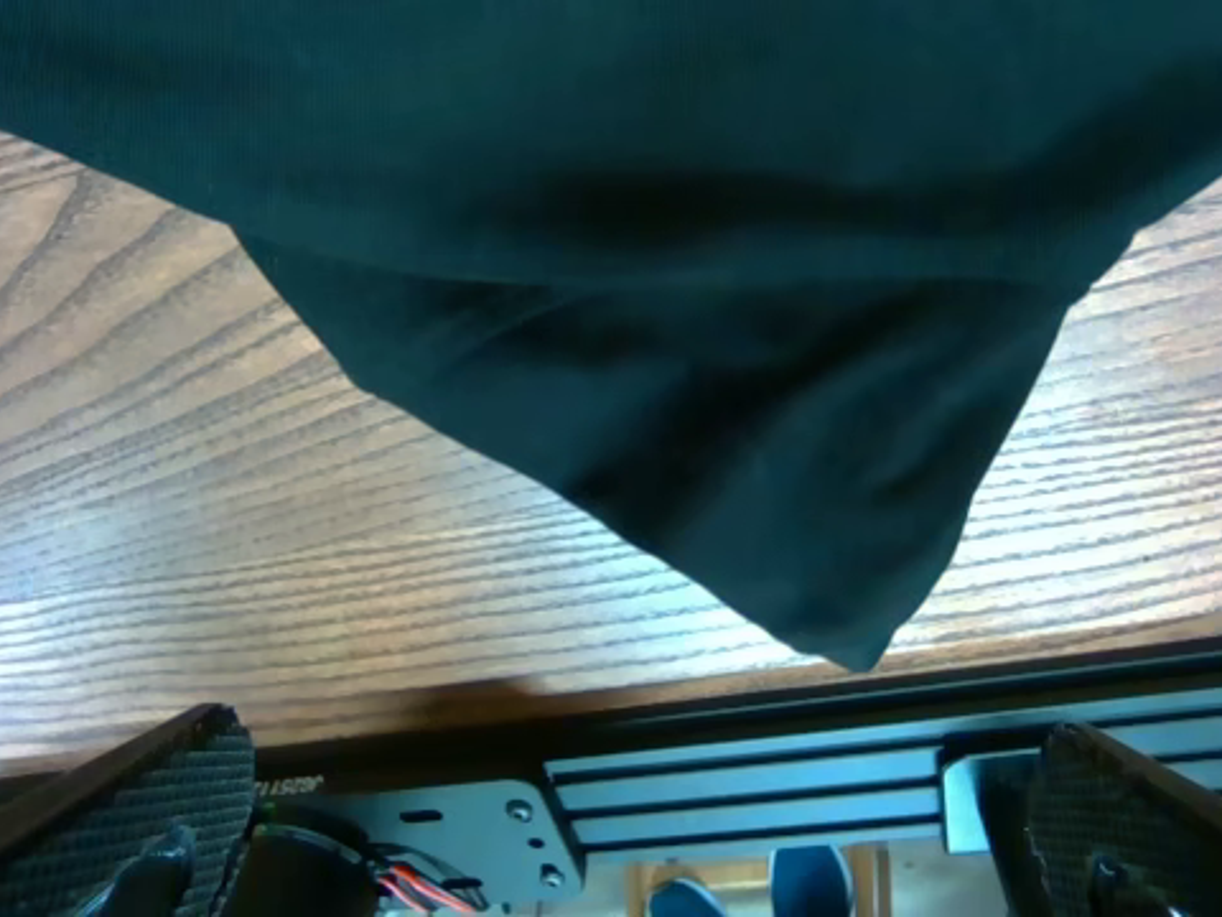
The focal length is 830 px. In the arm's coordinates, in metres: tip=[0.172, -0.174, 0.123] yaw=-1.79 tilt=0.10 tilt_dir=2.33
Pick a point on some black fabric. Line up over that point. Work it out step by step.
Black fabric: at (691, 240)
Going straight down, the gripper lands at: (676, 326)
Offset right in the image ~ 0.002 m
Offset up in the image ~ 0.022 m
Image right, in the arm's axes = (cos(yaw), sin(yaw)) = (cos(-1.79), sin(-1.79)) = (-0.217, -0.976)
Image up, in the arm's axes = (-sin(yaw), cos(yaw)) = (0.976, -0.217)
Move = offset right * image right + offset up * image up = 0.002 * (-0.217, -0.976) + 0.022 * (0.976, -0.217) = (0.021, -0.007) m
Goal = tip + move = (0.172, -0.174) + (0.021, -0.007) = (0.193, -0.181) m
Length of the move = sqrt(0.021**2 + (-0.007)**2) = 0.022 m
Already lined up (within 0.02 m)? 0.022 >= 0.02, so no
